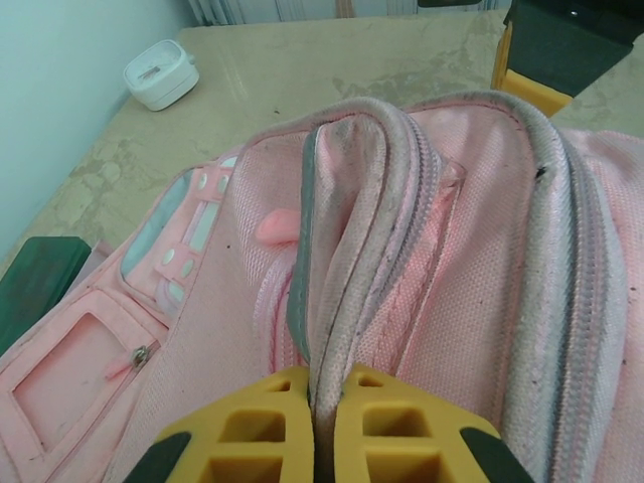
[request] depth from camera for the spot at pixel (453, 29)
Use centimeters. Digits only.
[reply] 51.8
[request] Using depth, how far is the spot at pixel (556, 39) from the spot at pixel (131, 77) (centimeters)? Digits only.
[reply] 52.1
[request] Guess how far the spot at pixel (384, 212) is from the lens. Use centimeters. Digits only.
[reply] 8.4
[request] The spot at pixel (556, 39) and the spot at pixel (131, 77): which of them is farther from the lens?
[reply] spot at pixel (131, 77)
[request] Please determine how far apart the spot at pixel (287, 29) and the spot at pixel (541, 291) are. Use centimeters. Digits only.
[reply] 62.4
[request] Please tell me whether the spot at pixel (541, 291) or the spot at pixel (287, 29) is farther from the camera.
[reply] spot at pixel (287, 29)
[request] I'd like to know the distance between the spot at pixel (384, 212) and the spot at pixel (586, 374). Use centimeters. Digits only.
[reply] 5.2
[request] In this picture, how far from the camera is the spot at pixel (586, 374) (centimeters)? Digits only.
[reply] 7.8
